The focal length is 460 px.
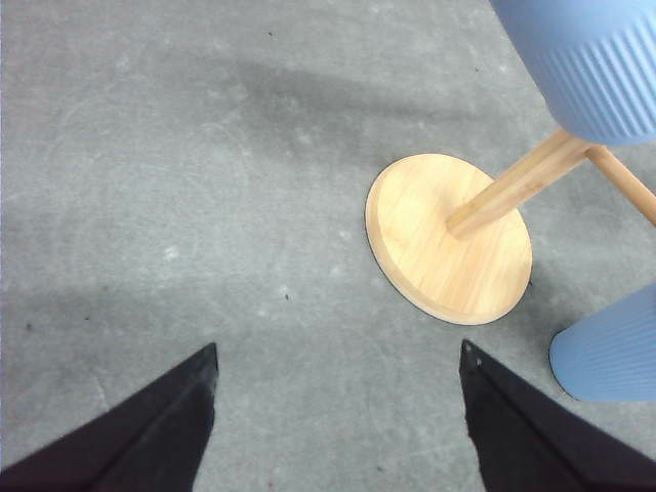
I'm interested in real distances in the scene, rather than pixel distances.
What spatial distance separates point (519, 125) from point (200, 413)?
1.570ft

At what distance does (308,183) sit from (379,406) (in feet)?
0.570

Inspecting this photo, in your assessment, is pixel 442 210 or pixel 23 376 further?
pixel 442 210

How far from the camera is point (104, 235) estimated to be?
294 mm

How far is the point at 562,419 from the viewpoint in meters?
0.089

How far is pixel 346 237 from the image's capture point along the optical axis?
359 millimetres

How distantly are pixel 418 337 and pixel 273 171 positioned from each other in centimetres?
16.7

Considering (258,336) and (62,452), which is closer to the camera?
(62,452)

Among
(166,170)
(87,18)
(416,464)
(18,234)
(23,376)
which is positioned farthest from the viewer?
(87,18)

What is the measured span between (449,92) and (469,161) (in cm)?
8.4

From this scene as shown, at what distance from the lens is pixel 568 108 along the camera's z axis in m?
0.207

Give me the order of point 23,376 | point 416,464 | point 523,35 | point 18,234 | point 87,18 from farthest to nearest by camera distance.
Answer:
point 87,18, point 416,464, point 18,234, point 23,376, point 523,35

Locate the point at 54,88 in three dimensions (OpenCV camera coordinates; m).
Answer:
(-0.198, -0.109, 0.324)

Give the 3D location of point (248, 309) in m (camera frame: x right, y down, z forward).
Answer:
(-0.061, 0.042, 0.307)

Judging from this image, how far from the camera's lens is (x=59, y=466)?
0.073 metres

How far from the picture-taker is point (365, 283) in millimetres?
347

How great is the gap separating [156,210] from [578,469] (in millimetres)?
295

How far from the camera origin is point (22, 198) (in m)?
0.286

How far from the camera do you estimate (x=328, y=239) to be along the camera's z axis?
353mm

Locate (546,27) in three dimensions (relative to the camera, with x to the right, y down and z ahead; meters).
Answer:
(0.074, -0.079, 0.169)

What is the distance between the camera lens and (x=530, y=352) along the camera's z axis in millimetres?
375

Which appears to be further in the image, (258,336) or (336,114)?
(336,114)

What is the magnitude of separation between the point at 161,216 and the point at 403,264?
6.89 inches
